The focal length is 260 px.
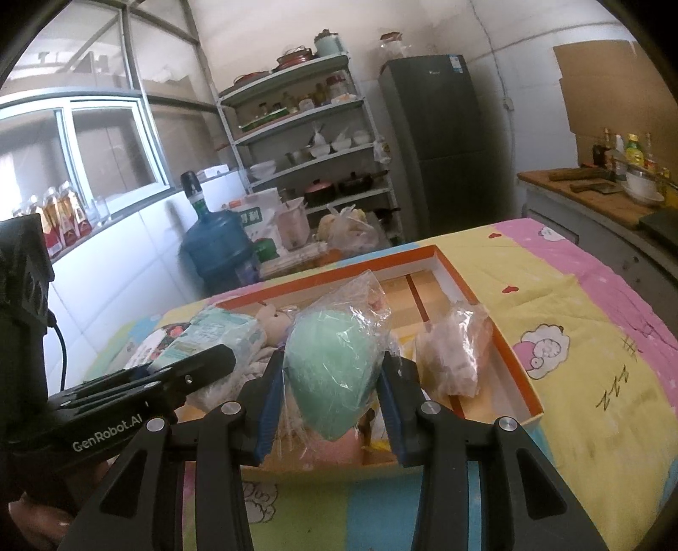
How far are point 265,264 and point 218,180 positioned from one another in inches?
30.54

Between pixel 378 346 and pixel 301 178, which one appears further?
pixel 301 178

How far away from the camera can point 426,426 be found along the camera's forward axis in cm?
7.0

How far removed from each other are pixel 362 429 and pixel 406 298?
0.16 metres

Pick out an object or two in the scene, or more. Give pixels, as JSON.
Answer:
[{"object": "clear plastic bag", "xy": [331, 360]}, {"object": "cartoon-print cloth", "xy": [593, 339]}]

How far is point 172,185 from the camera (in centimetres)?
101.2

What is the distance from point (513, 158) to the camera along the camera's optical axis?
130.8 centimetres

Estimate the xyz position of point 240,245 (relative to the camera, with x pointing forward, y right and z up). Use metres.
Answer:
(0.957, -0.359, 0.175)

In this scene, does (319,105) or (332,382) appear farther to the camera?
(319,105)

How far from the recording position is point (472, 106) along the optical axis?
1.20 m

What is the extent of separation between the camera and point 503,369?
144 mm

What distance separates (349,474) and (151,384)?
0.11 m

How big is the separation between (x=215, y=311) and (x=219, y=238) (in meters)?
0.82

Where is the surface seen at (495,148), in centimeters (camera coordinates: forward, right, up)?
(144.7, 119.1, 104.7)

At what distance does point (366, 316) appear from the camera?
0.11 meters

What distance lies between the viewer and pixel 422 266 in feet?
0.97

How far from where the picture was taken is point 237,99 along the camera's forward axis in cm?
148.8

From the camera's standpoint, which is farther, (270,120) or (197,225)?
(270,120)
